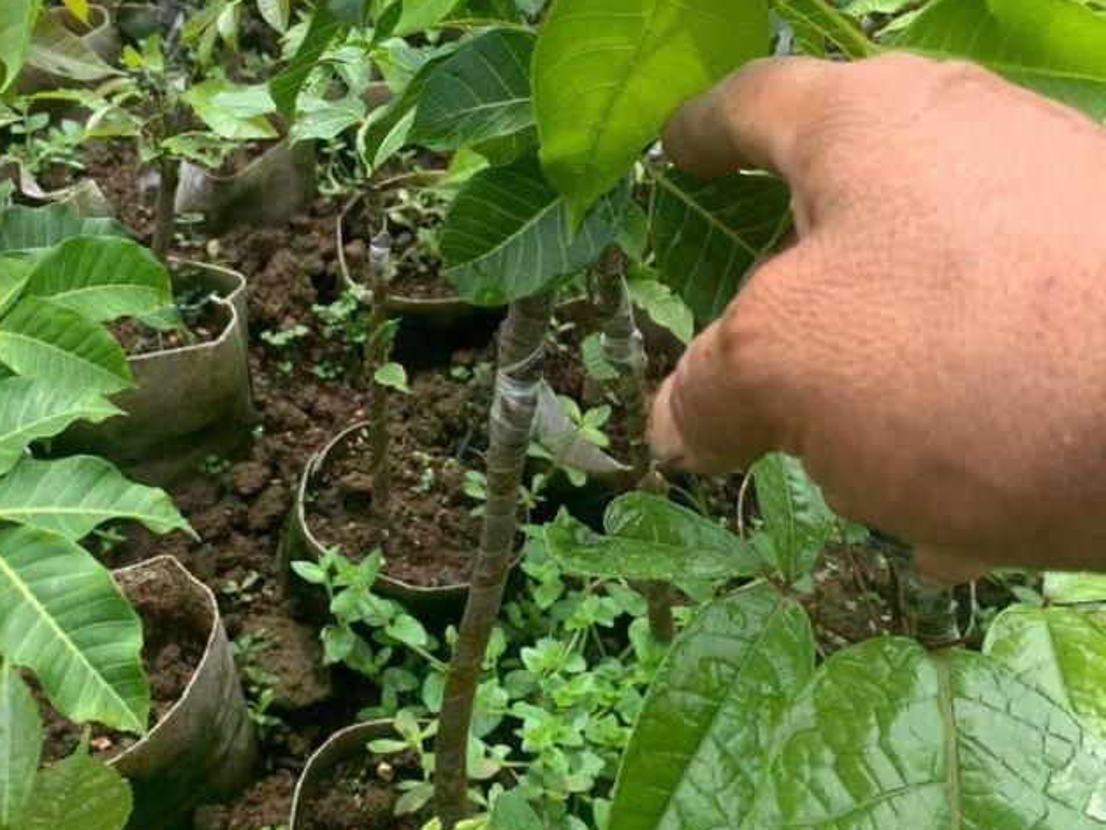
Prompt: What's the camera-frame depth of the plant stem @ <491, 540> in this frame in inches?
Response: roughly 30.6 inches

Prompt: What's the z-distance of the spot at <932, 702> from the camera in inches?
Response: roughly 24.1 inches

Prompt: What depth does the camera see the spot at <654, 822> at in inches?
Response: roughly 25.3 inches

